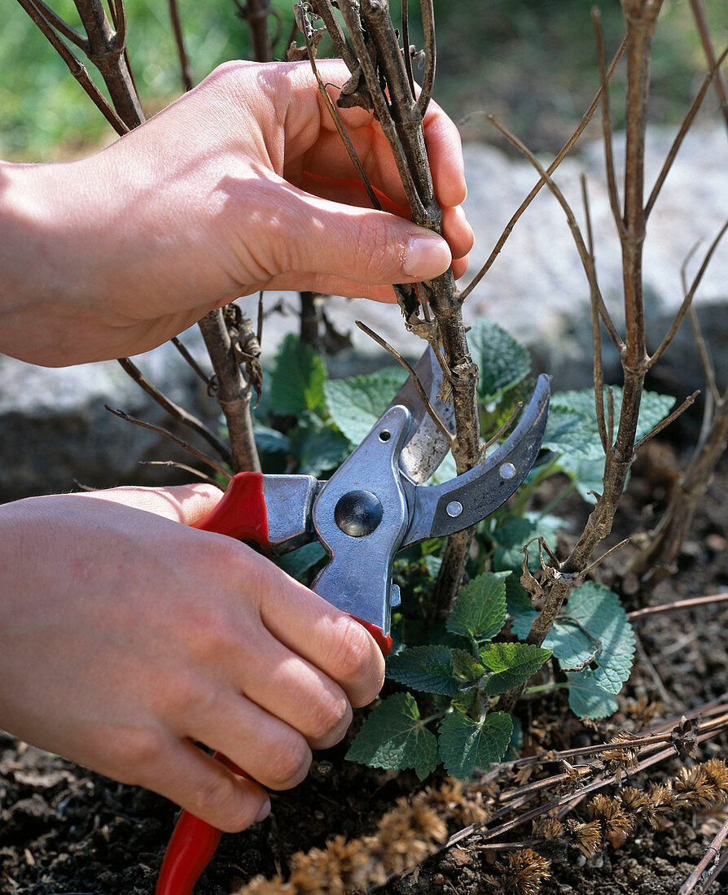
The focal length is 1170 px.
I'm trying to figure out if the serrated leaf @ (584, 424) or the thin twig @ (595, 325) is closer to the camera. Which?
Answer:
The thin twig.
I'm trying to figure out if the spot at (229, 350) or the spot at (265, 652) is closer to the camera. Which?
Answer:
The spot at (265, 652).
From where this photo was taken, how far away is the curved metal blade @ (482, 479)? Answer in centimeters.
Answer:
38.0 cm.
